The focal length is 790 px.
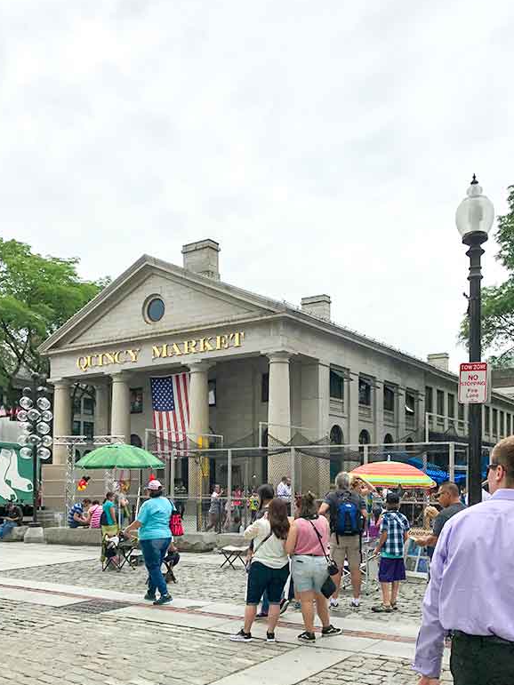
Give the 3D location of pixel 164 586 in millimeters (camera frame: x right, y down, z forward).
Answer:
(-1332, 3506, 11362)

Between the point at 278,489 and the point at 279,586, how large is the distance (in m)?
14.9

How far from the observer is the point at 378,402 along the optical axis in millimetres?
44357

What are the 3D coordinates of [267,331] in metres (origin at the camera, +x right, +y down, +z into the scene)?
(0.48, -0.50, 37.10)

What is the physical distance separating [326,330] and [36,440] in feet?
59.8

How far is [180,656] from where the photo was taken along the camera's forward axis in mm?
8231

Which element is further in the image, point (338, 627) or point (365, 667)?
point (338, 627)

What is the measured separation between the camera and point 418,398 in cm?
4965

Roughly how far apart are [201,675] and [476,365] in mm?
4740

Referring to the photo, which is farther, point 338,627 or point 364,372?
point 364,372

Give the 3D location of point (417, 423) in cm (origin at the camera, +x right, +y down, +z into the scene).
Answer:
(1001, 505, 4949)

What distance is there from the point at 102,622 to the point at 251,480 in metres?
23.7

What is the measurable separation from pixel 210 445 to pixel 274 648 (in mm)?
28947

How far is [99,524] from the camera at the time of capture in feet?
71.0

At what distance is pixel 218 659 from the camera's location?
8.08 metres

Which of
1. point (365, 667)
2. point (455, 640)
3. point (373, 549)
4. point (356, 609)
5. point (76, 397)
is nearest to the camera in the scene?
point (455, 640)

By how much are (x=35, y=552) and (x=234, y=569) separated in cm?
695

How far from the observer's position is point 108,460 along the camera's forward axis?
19.6 meters

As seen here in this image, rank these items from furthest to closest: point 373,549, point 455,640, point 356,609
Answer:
point 373,549, point 356,609, point 455,640

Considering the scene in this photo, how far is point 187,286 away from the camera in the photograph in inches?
1604

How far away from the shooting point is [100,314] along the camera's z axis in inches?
1733

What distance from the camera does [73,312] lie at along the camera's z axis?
4807 centimetres

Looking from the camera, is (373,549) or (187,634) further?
(373,549)
